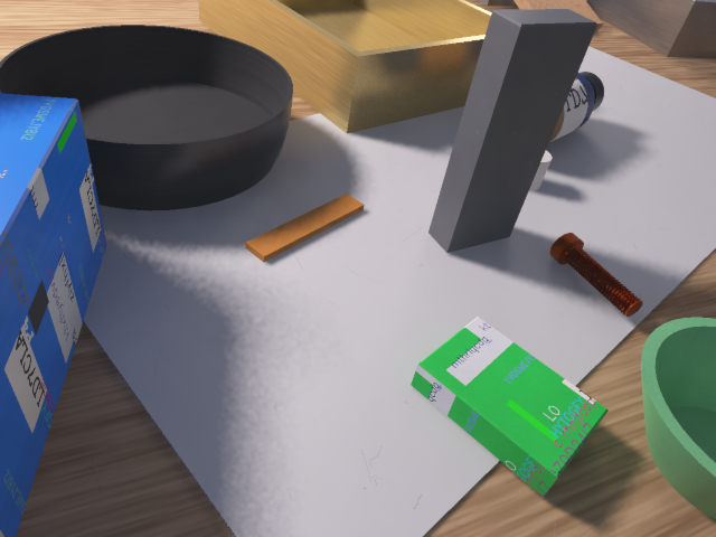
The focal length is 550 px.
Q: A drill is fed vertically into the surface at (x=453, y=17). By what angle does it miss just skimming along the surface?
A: 0 deg
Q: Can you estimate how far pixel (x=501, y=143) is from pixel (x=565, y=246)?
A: 0.066 m
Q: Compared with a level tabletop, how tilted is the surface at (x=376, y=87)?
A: 90 deg
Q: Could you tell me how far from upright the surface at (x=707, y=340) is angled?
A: 27 deg
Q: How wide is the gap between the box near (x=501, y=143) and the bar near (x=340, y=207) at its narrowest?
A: 0.036 m
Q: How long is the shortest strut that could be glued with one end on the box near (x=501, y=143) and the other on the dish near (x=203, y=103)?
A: 0.087 m
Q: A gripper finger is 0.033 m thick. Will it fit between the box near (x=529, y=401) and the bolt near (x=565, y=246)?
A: Yep
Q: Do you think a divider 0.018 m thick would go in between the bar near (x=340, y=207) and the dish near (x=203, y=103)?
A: Yep
